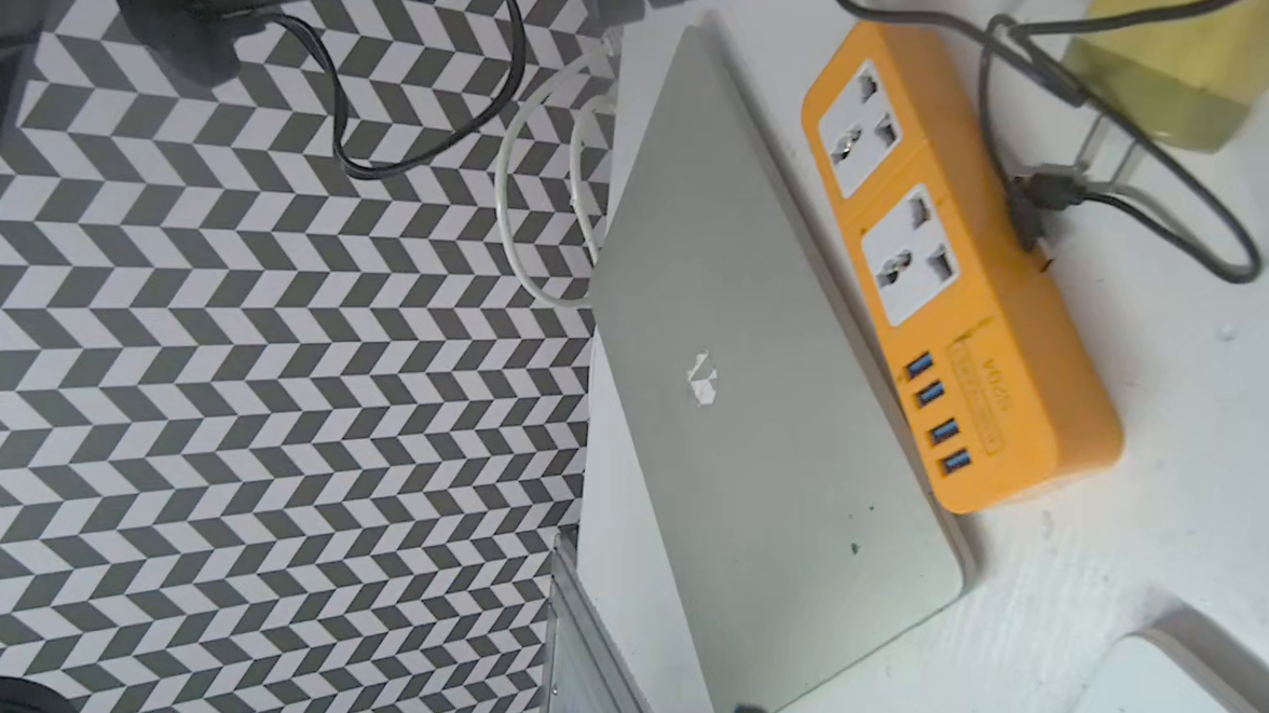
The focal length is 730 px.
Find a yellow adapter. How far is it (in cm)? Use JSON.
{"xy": [1010, 412], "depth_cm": 20.9}
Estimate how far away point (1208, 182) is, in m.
0.18
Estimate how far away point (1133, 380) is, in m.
0.20
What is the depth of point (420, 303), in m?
0.58
